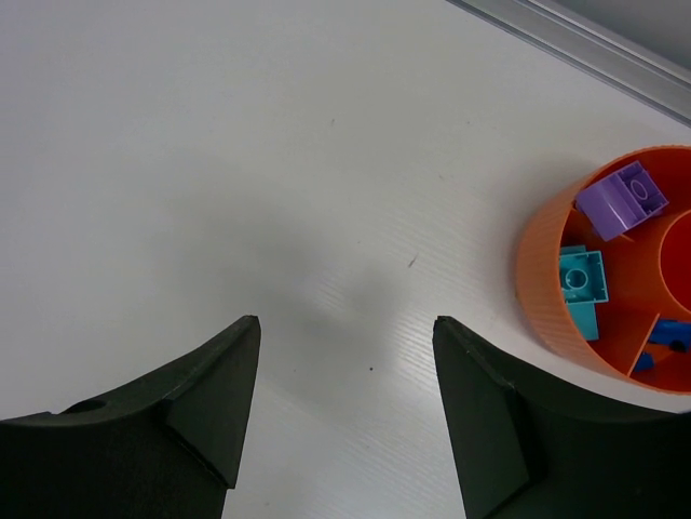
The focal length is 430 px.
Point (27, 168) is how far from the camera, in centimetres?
Estimated at 35.4 centimetres.

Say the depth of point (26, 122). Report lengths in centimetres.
Roughly 35.8 centimetres.

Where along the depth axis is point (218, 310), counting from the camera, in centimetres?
Estimated at 34.1 centimetres.

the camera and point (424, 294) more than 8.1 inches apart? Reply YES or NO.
YES

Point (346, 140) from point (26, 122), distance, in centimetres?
It comes to 27.3 centimetres.

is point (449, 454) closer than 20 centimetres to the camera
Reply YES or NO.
NO

